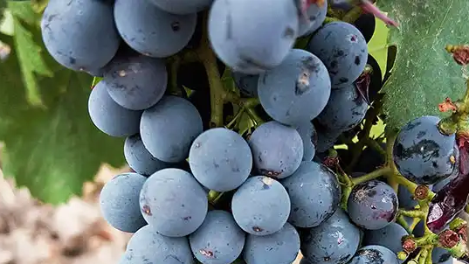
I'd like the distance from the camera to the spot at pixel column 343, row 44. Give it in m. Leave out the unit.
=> 0.181
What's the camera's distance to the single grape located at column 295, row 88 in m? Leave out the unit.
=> 0.173
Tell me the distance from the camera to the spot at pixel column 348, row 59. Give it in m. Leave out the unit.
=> 0.182
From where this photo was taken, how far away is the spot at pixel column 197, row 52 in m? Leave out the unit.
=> 0.181
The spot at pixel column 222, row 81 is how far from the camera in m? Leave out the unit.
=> 0.184
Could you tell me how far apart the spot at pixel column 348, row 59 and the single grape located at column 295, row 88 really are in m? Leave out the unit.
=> 0.015
